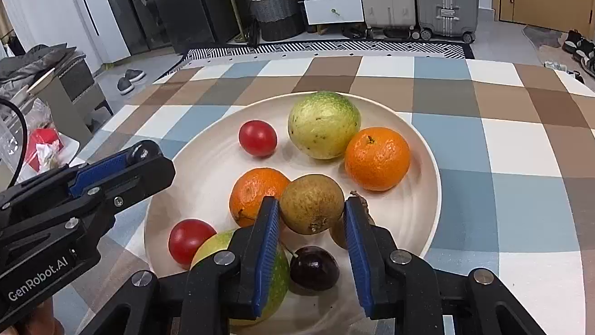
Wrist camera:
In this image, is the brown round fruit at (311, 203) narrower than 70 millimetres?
Yes.
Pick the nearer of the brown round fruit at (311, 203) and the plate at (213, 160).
The brown round fruit.
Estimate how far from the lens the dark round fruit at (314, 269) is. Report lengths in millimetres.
122 millimetres.
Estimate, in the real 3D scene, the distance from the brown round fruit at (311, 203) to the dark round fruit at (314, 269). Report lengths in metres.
0.037 metres.
